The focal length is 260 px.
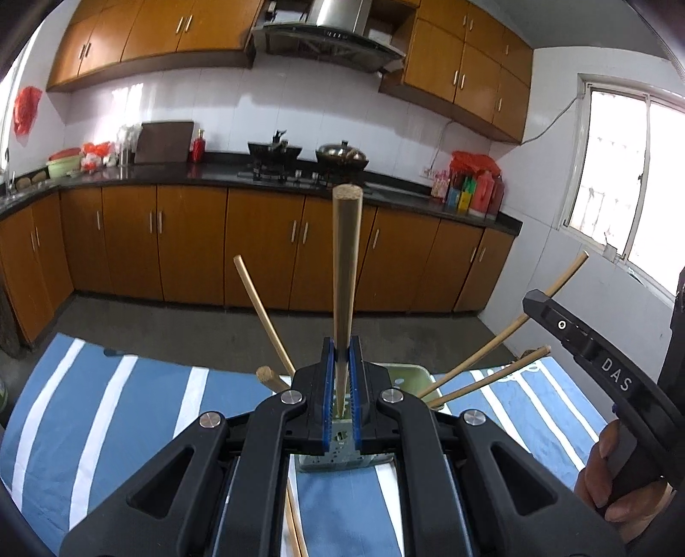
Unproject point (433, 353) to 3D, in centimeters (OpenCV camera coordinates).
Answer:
(56.7, 46.4, 151.6)

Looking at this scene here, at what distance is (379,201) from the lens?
1.333 metres

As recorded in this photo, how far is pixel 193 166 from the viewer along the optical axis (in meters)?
1.321

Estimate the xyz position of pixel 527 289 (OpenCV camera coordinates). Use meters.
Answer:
(1.342, 0.084, 1.574)

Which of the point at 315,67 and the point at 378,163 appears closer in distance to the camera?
the point at 315,67

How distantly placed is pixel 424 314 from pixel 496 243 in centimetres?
76.0

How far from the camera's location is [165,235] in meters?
1.125

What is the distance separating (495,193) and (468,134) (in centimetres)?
56.7

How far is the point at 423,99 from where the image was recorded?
1427 mm

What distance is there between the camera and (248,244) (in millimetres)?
1274

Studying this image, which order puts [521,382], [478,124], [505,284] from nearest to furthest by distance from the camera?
[521,382], [478,124], [505,284]

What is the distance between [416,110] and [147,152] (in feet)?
6.348

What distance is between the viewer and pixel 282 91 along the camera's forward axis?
4.559ft

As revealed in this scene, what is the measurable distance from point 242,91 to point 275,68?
10.44 inches

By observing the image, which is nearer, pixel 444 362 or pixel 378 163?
pixel 444 362

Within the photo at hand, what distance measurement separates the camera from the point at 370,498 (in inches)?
9.36

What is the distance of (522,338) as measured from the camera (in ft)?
5.191

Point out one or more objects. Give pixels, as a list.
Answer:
- striped cloth (128, 420)
